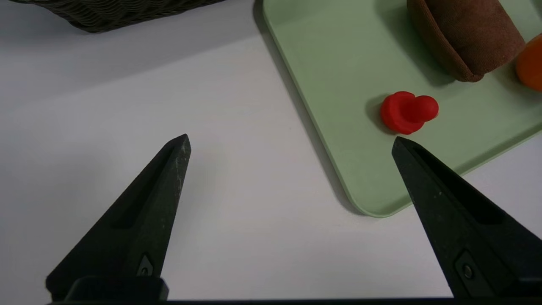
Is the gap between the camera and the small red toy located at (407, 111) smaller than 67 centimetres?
yes
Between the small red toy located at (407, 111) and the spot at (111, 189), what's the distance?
28.8 centimetres
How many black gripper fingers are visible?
Two
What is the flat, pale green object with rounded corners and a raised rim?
It is a tray.
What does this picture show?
Between two black gripper fingers, a white surface holds a green tray with a small red knobbed object, a brown item and part of an orange object, with a dark woven item at the top edge.
